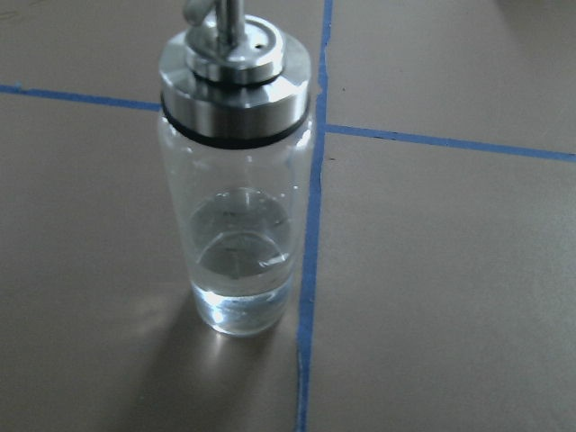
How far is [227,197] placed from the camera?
0.540 feet

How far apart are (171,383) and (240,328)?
48 mm

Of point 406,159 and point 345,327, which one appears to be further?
point 406,159

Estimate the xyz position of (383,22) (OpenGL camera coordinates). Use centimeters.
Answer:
(11.0, 22.3, -48.3)

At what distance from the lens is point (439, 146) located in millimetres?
368

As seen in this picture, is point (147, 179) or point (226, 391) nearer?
point (226, 391)

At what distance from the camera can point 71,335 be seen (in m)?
0.24

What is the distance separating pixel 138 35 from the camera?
426 mm

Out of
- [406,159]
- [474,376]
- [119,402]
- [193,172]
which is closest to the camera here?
[193,172]

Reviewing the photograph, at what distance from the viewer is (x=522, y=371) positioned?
0.26m

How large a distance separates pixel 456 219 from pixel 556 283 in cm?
8.0

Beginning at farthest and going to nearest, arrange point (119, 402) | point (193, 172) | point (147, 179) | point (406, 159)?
point (406, 159) → point (147, 179) → point (119, 402) → point (193, 172)

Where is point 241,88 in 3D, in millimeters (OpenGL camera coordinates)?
(-15, 40, -133)

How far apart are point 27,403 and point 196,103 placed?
0.20 metres

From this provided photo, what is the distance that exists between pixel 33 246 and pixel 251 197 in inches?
7.50

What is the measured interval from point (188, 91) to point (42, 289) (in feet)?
0.64

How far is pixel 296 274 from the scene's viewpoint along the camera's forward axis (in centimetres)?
28.0

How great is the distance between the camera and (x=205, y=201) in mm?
167

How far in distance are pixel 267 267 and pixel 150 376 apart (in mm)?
98

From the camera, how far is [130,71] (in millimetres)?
391

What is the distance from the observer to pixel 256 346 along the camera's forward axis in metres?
0.25

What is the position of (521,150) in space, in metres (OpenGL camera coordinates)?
(0.209, 0.057, -0.373)

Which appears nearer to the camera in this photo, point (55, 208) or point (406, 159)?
point (55, 208)
